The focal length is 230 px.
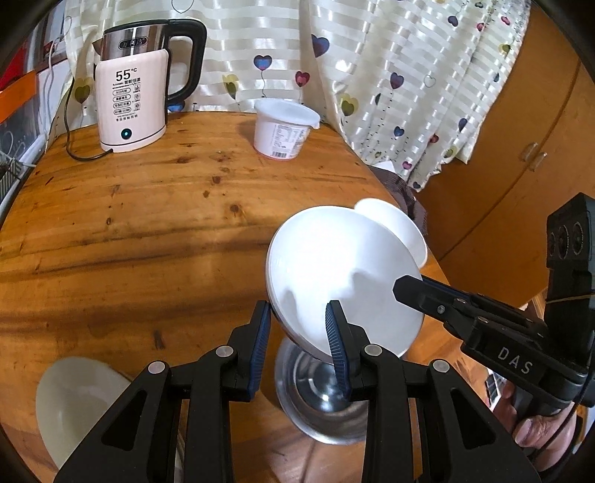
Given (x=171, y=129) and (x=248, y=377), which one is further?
(x=171, y=129)

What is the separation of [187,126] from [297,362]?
0.471m

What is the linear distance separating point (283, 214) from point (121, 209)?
8.97 inches

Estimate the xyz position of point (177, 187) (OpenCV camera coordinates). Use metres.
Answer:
(-0.167, -0.088, 0.285)

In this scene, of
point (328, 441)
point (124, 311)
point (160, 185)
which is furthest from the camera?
point (160, 185)

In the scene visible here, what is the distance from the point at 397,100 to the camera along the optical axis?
25.32 inches

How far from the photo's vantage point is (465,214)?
78.1 centimetres

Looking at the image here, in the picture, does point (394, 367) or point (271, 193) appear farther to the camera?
point (271, 193)

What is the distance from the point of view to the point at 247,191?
318mm

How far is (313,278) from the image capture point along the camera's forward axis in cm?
16.5

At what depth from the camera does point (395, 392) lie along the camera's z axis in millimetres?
55

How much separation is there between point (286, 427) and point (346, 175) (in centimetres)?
42.7

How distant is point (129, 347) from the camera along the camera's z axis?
15.5cm

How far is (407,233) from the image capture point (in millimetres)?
295

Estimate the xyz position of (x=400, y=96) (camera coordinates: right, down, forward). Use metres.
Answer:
(0.380, -0.556, 0.628)

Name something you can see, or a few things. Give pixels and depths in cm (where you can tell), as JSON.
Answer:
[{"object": "cream bowl", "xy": [82, 401]}, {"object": "round wooden table", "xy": [149, 223], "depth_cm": 23.7}, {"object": "white lidded tub", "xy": [285, 130], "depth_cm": 33.7}, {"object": "pink electric kettle", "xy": [130, 100], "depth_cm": 23.4}, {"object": "steel bowl", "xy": [324, 398], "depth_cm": 17.8}]

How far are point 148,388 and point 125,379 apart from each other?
142mm

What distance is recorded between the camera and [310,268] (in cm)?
16.3
